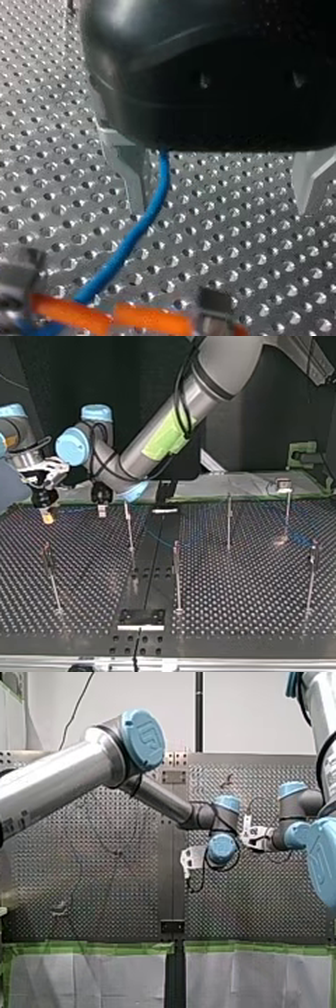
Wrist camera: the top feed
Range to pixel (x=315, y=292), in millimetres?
It's roughly 278 millimetres from the lens.
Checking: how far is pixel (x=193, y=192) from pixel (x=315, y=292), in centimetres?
11.4 centimetres
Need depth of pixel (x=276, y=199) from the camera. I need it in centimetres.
About 34.1 centimetres from the camera.
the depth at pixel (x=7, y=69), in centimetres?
Somewhere near 40.7 centimetres.
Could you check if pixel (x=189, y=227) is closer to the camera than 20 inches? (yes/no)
yes
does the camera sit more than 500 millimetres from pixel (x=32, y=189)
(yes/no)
no
